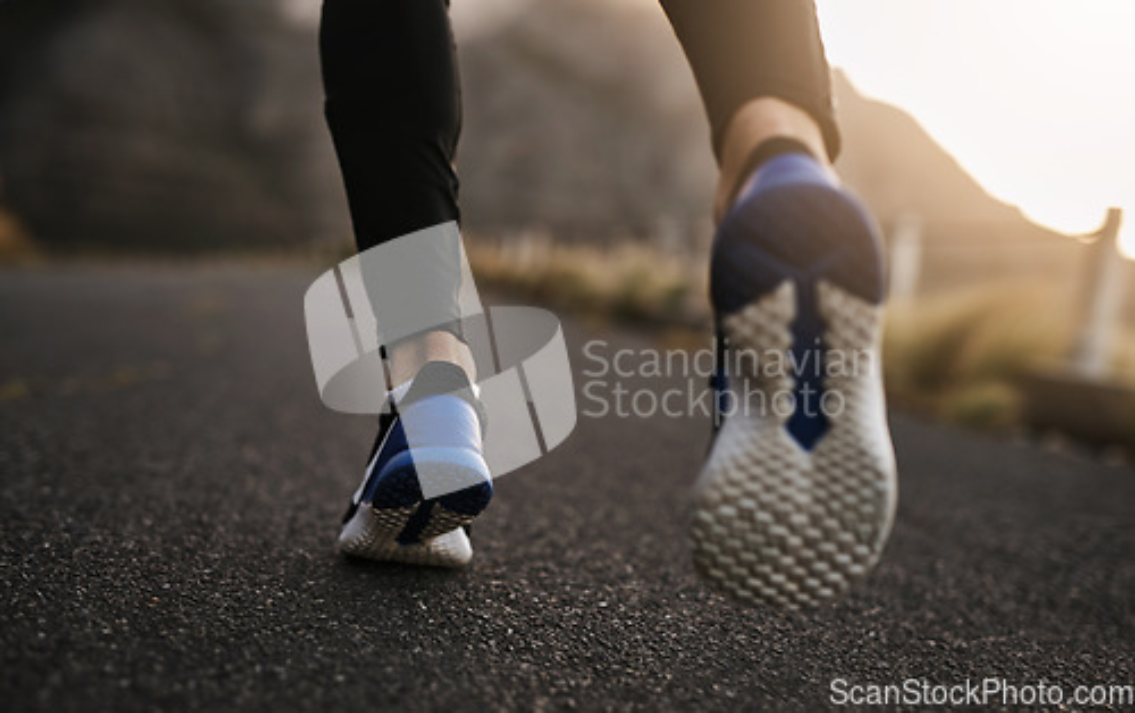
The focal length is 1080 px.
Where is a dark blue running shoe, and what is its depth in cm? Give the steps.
Location: (795, 396)
Edges: (791, 605), (804, 155)
Apparent span = √((804 − 791)² + (605 − 155)²) = 450 px
True span ≈ 26.0 cm
Depth = focal length × true span ÷ apparent span = 1080 × 26.0 ÷ 450 = 62.4 cm
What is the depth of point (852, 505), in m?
0.630
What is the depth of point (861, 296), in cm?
62.2
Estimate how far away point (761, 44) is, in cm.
69.8
